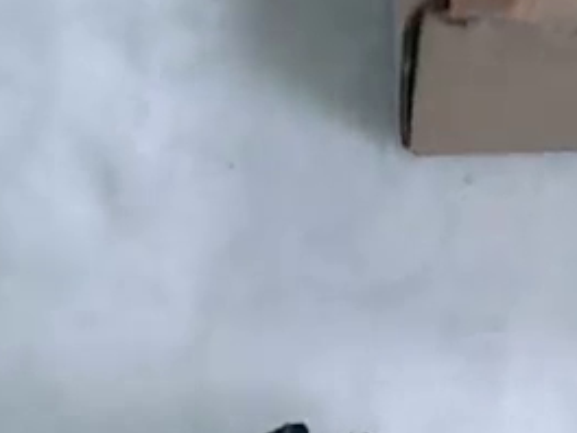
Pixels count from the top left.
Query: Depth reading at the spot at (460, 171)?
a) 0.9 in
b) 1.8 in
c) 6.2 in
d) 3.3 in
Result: c) 6.2 in
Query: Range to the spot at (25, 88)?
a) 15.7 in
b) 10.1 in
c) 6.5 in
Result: c) 6.5 in
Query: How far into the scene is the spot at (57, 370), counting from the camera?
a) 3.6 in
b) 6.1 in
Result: b) 6.1 in
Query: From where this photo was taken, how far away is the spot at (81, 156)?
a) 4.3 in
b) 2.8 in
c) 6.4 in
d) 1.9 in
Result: c) 6.4 in
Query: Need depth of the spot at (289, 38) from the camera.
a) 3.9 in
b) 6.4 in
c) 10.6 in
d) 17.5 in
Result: b) 6.4 in
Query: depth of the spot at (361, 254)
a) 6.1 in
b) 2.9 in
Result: a) 6.1 in
